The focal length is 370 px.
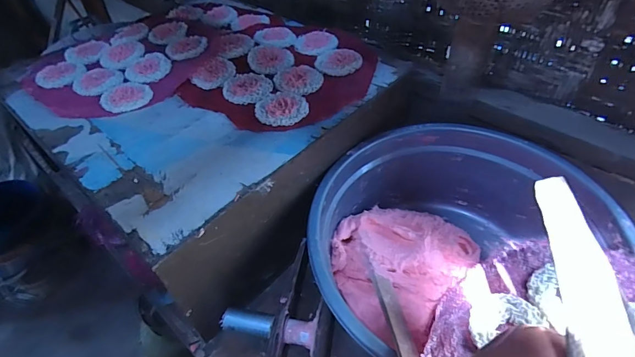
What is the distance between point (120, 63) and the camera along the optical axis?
680mm

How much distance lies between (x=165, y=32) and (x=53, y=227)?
37.56 inches

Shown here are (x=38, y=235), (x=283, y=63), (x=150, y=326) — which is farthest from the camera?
(x=38, y=235)

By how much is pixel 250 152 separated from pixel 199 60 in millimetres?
254

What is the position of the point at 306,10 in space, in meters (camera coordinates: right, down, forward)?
(-0.030, -0.448, 1.000)

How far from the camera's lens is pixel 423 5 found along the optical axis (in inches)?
30.82

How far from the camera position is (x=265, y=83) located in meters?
0.62

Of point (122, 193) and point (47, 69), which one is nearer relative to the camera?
point (122, 193)

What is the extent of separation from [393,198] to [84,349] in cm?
131.3

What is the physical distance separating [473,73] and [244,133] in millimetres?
408

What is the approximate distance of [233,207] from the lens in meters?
0.46

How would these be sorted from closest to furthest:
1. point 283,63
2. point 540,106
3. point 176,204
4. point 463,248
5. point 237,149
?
point 176,204 < point 237,149 < point 463,248 < point 283,63 < point 540,106

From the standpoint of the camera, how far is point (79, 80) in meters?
0.64

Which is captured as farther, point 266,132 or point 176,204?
point 266,132

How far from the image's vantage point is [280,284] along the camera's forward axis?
64.6cm

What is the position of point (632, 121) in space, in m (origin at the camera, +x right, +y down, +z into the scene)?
(0.539, -0.097, 0.652)

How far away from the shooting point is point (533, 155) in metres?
0.61

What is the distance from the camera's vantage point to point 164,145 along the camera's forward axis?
54.0 centimetres

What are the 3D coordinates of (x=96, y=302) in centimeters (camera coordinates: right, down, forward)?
(-83.6, 47.0, 139.0)

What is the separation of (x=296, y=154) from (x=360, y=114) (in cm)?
13.8

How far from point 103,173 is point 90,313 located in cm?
116.4

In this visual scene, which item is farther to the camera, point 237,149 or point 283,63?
point 283,63

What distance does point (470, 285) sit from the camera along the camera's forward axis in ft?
1.42
